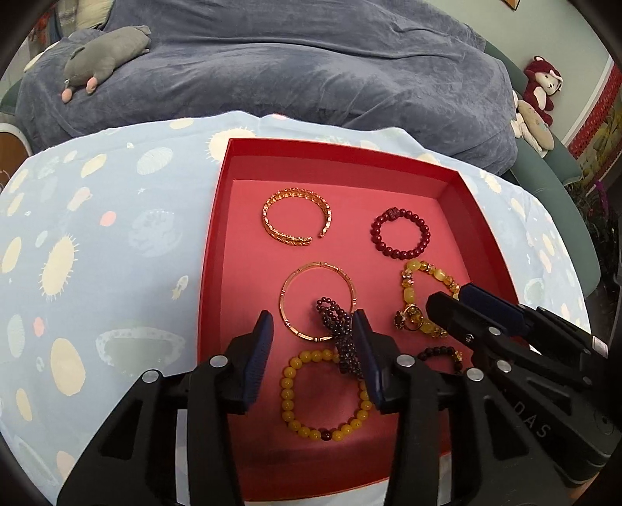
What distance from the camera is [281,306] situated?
6.32 inches

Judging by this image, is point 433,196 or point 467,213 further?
point 433,196

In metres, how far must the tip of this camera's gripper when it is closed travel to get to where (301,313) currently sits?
0.03

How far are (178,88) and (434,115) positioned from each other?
836 millimetres

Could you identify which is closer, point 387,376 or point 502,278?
point 387,376

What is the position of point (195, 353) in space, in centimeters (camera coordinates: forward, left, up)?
(13.4, 7.6, -6.6)

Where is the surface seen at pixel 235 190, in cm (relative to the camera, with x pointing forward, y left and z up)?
(20.6, 6.9, 5.7)

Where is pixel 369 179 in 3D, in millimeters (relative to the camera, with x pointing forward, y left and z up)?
(231, -59, 74)

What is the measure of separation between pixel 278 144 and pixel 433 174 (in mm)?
168

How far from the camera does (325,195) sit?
223 mm

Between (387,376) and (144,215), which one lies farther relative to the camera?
(144,215)

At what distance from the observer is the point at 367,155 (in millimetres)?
205

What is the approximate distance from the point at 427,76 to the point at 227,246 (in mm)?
1106

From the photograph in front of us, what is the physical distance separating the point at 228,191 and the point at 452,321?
189mm

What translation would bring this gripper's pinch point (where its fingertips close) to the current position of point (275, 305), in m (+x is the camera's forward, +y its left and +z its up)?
(0.032, 0.025, -0.002)

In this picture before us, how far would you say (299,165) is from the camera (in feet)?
0.68

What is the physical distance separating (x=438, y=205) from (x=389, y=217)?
3.43 inches

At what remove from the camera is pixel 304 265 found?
0.18 m

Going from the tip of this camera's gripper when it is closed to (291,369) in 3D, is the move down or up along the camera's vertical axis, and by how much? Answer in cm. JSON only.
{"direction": "down", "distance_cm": 3.9}

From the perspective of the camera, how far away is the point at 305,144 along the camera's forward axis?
0.19 metres

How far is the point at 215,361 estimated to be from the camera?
0.240 feet

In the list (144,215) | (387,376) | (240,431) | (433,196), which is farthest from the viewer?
(433,196)

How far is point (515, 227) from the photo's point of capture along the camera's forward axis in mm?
293

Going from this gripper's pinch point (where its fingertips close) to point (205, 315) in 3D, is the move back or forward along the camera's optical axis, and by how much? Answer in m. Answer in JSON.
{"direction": "back", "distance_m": 0.020}

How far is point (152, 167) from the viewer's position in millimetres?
206

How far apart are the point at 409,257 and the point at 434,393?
160 millimetres

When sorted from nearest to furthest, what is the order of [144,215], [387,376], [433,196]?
1. [387,376]
2. [144,215]
3. [433,196]
